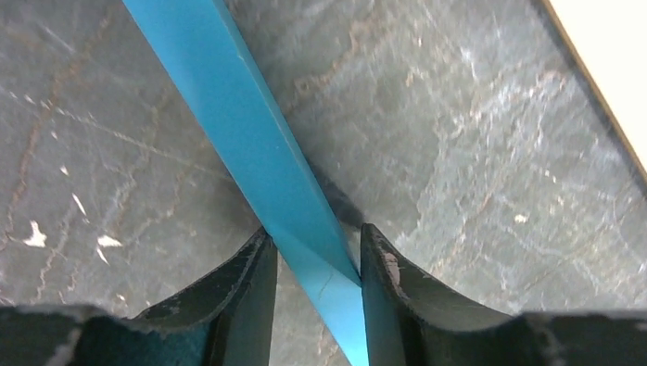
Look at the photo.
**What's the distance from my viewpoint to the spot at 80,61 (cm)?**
Depth: 12.0 cm.

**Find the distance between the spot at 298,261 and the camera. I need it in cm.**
Close to 13.9 cm.

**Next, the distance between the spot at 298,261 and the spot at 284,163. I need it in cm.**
Somewhere around 3.7 cm.

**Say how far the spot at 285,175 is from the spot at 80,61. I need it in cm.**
That's roughly 7.1 cm.

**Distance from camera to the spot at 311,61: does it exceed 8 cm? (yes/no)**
Yes

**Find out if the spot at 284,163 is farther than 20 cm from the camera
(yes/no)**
No

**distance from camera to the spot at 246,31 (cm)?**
Roughly 12.0 cm.

